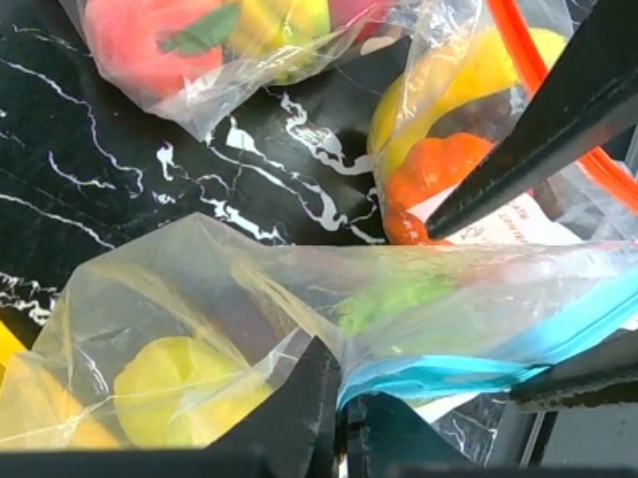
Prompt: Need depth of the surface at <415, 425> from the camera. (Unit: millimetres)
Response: 90 mm

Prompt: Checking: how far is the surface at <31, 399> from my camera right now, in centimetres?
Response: 22.1 cm

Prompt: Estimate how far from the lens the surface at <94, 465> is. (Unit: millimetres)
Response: 34 mm

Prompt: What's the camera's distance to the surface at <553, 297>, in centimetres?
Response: 17.0 cm

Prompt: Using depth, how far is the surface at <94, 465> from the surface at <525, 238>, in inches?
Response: 11.2 in

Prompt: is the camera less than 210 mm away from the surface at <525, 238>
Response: no

